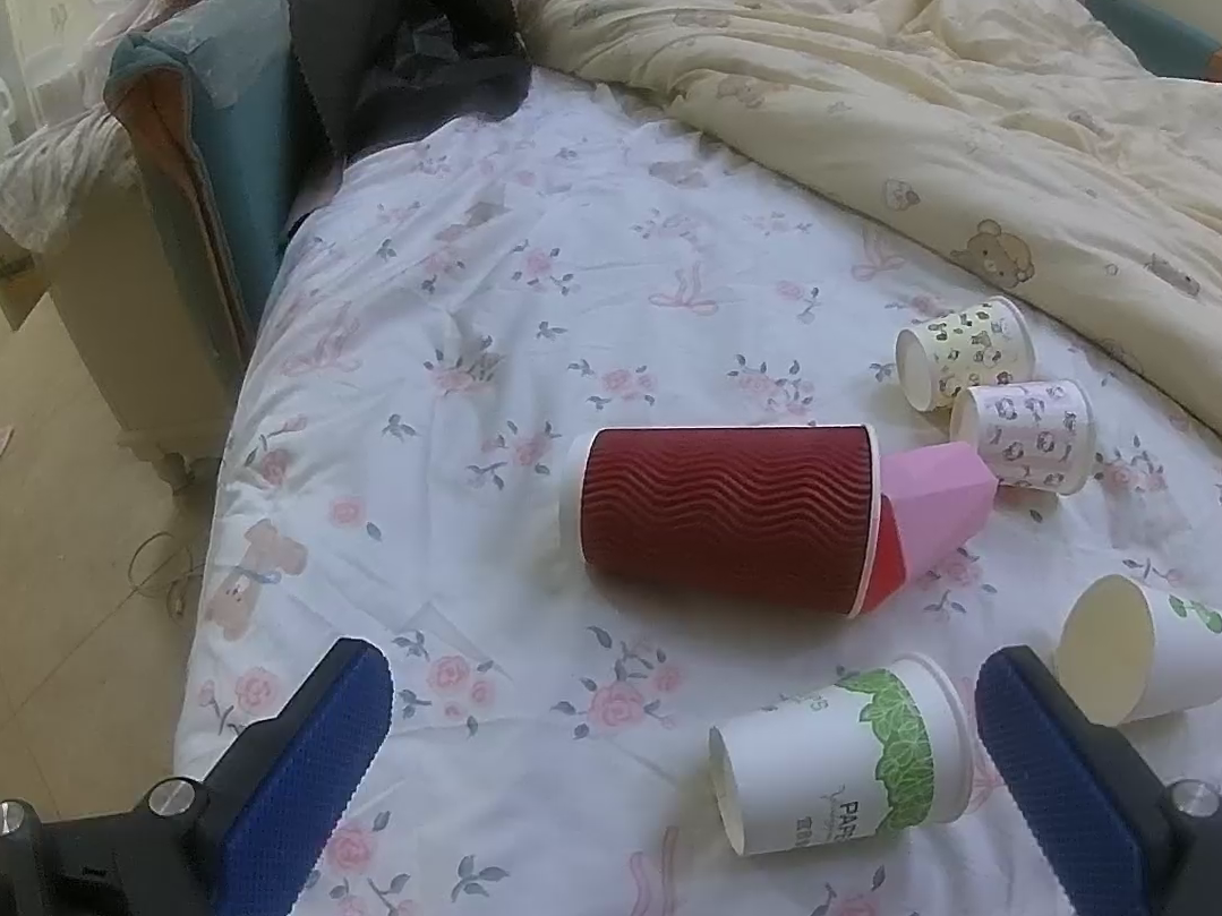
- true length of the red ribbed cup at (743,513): 12.7 cm
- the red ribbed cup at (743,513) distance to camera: 27.5 cm
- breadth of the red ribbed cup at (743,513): 7.0 cm
